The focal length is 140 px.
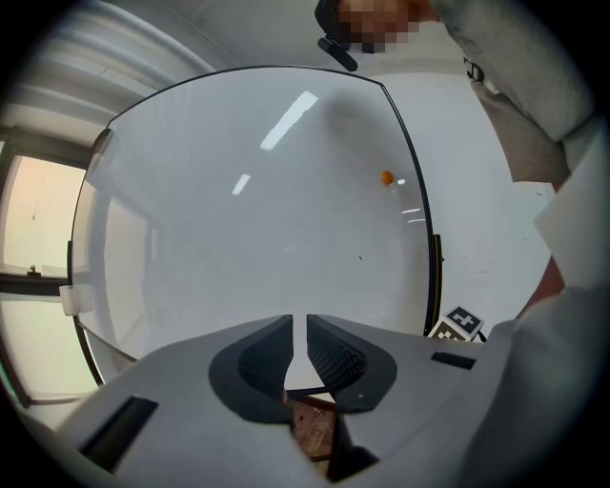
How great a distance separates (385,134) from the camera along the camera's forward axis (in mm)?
296

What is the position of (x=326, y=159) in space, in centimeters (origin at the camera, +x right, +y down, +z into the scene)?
(4.7, -17.0, 26.5)

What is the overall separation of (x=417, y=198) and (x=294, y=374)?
47.6 cm

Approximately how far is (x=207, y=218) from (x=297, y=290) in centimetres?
20.6

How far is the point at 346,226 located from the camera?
257 mm

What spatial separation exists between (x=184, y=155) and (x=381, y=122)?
506 mm

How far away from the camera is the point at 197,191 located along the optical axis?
0.758 feet

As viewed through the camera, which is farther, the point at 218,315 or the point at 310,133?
the point at 310,133

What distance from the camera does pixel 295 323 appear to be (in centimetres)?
23.3

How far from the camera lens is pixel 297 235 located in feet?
0.804

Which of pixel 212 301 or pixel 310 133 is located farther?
pixel 310 133

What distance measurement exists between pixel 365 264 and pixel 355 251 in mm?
33

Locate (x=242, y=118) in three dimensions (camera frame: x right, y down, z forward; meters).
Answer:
(-0.140, -0.289, 0.255)

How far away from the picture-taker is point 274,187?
248mm

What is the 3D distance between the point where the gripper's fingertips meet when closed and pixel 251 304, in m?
0.160

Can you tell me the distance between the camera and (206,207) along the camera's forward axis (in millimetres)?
231

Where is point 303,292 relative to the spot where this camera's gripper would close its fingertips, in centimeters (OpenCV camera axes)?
(-0.7, 3.0, 12.9)

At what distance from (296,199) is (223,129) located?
24.6 centimetres

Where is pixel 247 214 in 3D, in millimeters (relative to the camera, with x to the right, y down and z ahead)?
(-97, -50, 238)

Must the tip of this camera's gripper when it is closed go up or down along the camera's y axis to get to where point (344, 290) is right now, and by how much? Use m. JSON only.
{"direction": "down", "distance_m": 0.031}

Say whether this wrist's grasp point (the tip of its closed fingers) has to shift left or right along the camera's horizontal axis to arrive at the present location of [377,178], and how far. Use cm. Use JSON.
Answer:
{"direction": "right", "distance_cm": 15.4}

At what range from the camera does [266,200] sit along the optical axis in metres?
0.244

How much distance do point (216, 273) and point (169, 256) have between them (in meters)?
0.110

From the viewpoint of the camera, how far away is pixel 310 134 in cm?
26.7
